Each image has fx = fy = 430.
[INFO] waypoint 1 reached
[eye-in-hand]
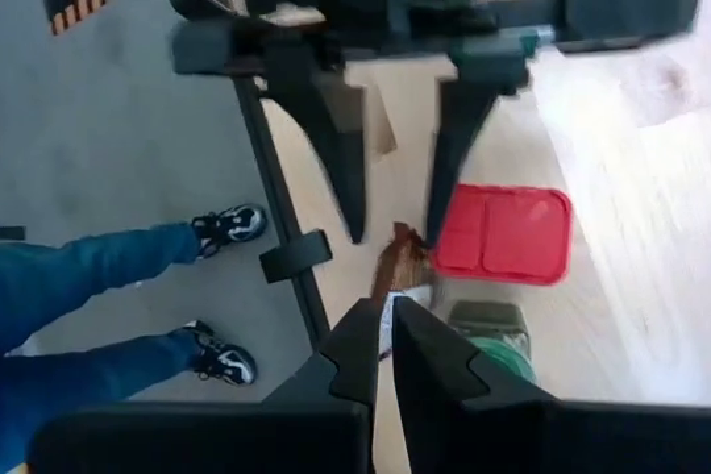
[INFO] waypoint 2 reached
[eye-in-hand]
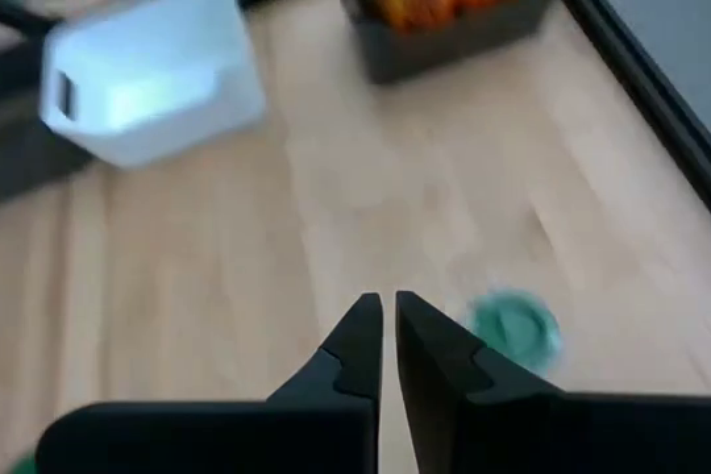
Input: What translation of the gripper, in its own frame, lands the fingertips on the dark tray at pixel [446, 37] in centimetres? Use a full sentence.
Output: In gripper coordinates, the offset from the fingertips to the dark tray at pixel [446, 37] is 8 centimetres to the right, 9 centimetres up and 32 centimetres forward.
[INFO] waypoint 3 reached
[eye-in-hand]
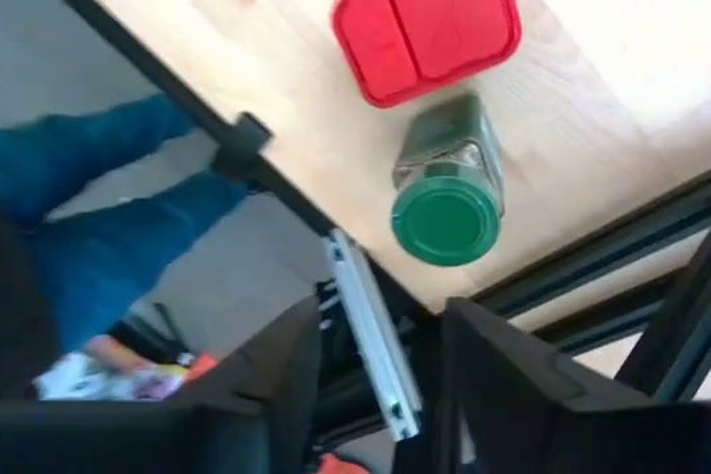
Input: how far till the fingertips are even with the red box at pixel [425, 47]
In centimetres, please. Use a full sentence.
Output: In the pointing direction, the distance still to close between the jaws and the red box at pixel [425, 47] is 8 centimetres.
